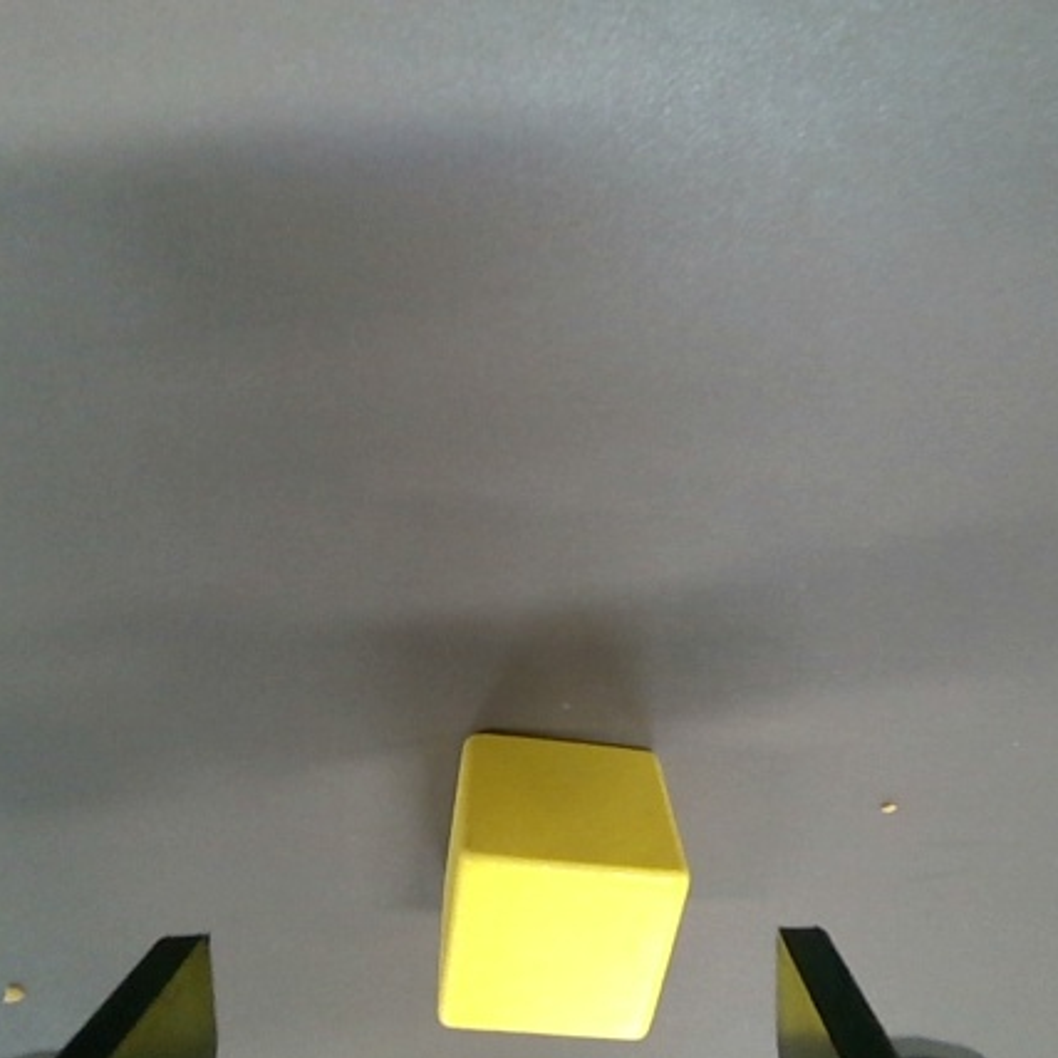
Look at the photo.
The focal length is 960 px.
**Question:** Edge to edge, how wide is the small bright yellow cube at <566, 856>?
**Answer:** 0.051 meters

